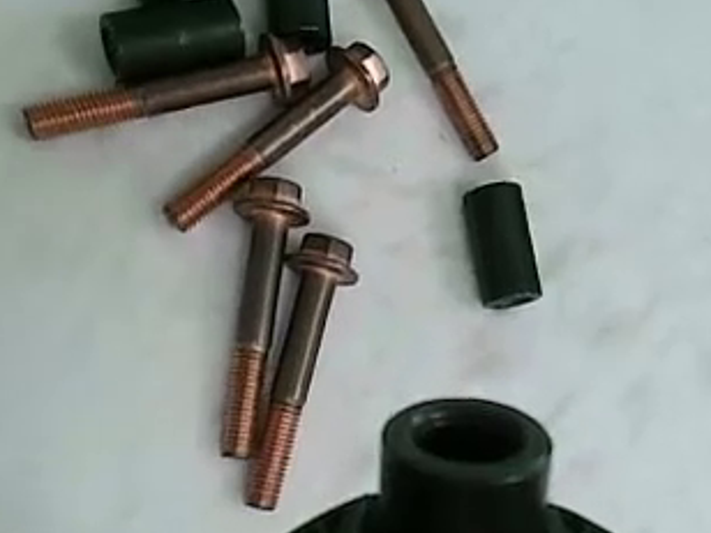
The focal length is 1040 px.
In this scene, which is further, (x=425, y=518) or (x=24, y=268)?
(x=24, y=268)

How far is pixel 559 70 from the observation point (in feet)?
1.110

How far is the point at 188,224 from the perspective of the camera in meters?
0.291

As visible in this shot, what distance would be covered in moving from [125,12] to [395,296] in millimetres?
104

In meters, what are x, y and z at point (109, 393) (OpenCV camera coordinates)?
(-0.062, 0.033, 0.275)

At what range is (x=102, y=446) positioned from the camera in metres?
0.270

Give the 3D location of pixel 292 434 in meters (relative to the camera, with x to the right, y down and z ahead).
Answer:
(-0.017, 0.045, 0.279)

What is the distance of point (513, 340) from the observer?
1.014 ft

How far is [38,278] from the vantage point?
28.0 cm

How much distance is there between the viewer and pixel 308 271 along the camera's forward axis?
291 millimetres

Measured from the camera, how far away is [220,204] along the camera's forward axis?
0.295 m

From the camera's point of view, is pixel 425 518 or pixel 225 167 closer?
pixel 425 518

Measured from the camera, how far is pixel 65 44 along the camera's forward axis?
11.94 inches

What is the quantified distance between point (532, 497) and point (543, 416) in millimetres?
191

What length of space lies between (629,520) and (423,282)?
9.6cm

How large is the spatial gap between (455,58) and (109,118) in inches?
4.13

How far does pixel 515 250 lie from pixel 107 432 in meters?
0.123

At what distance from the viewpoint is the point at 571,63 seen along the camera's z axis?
34.0cm

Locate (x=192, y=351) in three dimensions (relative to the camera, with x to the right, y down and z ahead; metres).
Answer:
(-0.043, 0.023, 0.283)

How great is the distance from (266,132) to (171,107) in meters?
0.026
